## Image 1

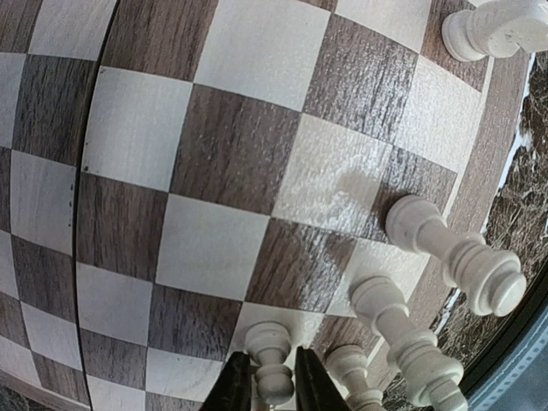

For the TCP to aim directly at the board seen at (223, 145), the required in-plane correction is 1.4 centimetres left and 7.0 centimetres up.
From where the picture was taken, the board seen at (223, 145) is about 7.7 centimetres away.
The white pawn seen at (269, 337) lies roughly 1.1 centimetres from the fingertips.
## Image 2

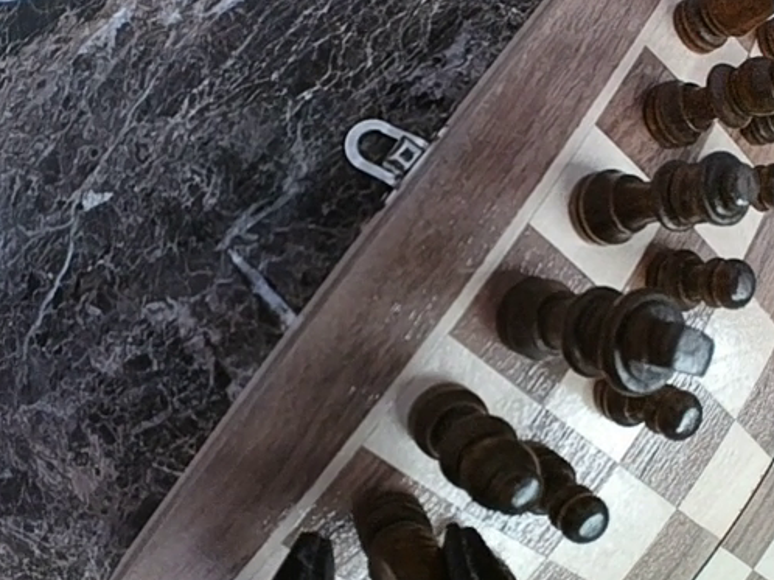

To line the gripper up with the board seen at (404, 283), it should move 0.3 centimetres right and 3.8 centimetres up.
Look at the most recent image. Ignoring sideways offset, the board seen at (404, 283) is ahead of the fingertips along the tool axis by 3.9 centimetres.
